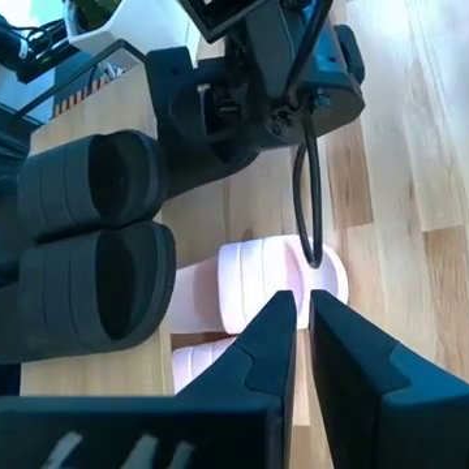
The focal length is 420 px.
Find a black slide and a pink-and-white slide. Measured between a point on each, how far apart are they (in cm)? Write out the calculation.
Black slide: pixel (84, 305), depth ~ 32.3 cm
Pink-and-white slide: pixel (226, 285), depth ~ 42.9 cm
Offset across the image ~ 9.9 cm
Depth offset = 42.9 - 32.3 = 10.6 cm
Straight-line distance = sqrt(offset across the image**2 + depth offset**2) = sqrt(9.9**2 + 10.6**2) = 14.5 cm
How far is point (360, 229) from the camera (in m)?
0.440
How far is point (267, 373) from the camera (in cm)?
6.4
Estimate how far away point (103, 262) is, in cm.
34.3
